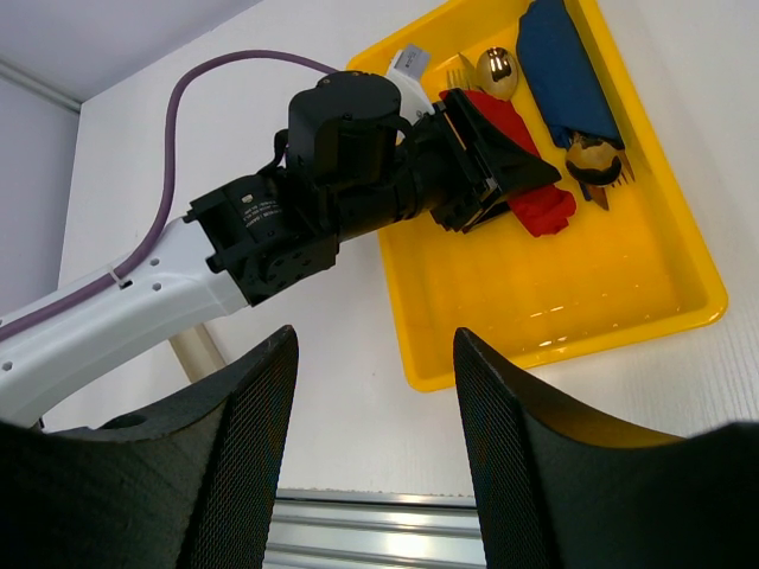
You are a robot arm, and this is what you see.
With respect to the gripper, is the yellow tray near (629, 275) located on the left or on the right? Right.
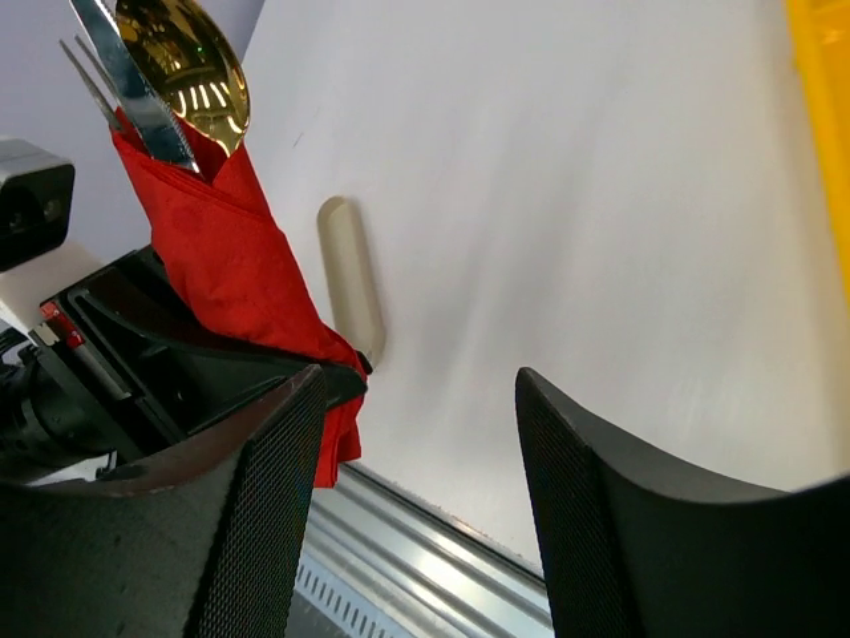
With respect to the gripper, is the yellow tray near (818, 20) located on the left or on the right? Right.
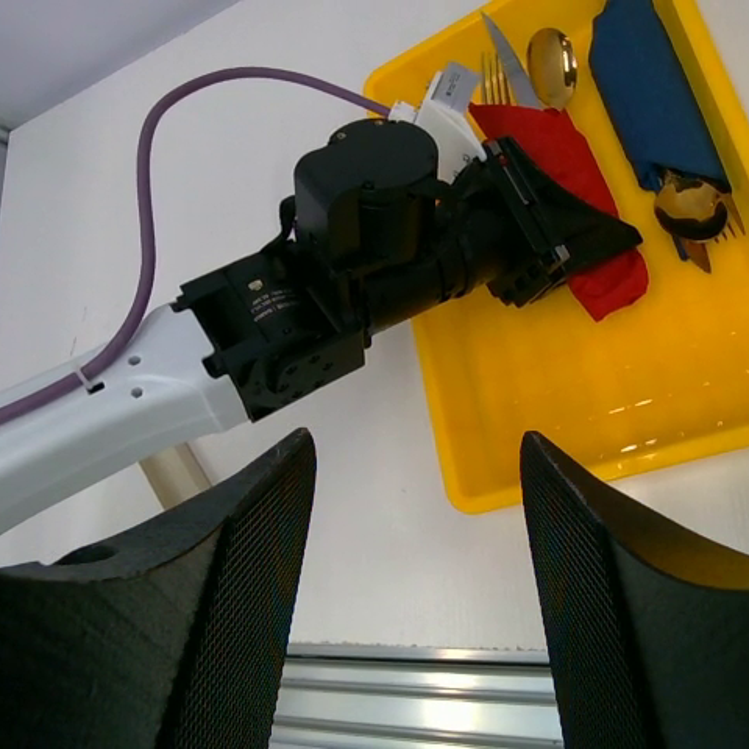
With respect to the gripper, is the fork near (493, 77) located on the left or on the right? Right.
